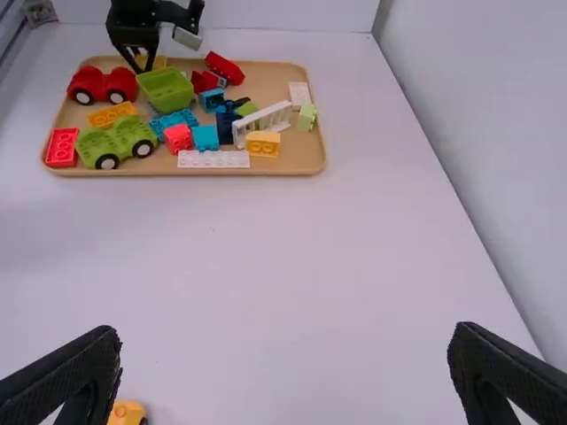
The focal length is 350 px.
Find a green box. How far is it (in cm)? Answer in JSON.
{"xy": [168, 88], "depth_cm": 52.4}
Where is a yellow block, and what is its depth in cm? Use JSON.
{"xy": [103, 119], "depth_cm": 47.7}
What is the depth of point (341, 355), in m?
0.352
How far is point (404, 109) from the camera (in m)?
0.610
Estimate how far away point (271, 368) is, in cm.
33.7
